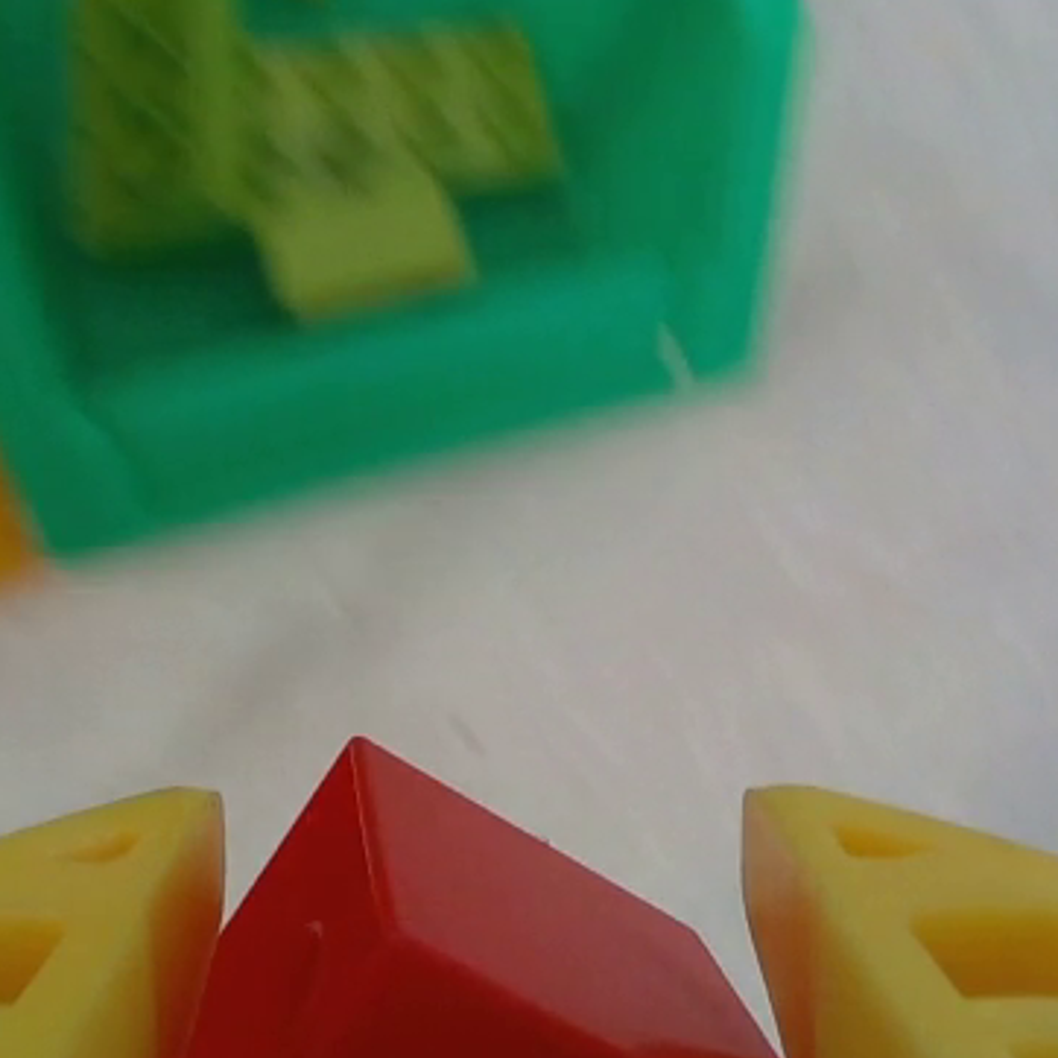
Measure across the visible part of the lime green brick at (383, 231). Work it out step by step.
Real size ≈ 3.2 cm
Edges: (265, 258), (456, 215)
Size in the image = √((456 − 265)² + (258 − 215)²) = 196 px
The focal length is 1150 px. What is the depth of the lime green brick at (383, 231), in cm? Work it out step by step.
Depth = focal length × real size ÷ size in the image = 1150 × 3.2 ÷ 196 = 18.8 cm
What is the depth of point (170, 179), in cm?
19.9
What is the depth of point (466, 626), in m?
0.211
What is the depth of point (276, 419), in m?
0.171
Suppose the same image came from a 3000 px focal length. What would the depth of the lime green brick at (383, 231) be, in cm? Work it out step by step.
Depth = focal length × real size ÷ size in the image = 3000 × 3.2 ÷ 196 = 49.0 cm
